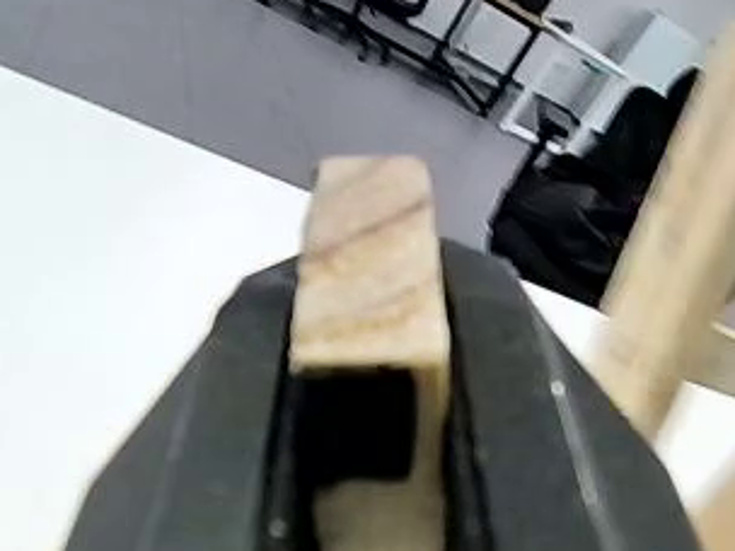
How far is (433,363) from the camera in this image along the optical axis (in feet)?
0.212

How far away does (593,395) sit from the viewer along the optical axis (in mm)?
67

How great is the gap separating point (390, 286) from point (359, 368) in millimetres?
11

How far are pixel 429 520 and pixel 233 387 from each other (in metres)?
0.024

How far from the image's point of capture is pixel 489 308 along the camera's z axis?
74 mm

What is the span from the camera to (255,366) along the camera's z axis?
6.7 centimetres

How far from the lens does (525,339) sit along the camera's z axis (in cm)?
7.1

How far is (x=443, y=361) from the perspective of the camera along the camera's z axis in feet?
0.213

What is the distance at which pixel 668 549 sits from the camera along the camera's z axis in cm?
5.7

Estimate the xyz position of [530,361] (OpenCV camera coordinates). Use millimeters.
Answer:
(15, 8, 68)

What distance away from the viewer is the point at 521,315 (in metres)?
0.074

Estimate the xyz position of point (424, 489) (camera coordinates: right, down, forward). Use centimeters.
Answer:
(0.5, 2.0, 7.2)

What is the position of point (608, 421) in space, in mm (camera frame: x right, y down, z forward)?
(21, 12, 65)

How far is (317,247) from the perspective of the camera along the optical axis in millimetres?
77
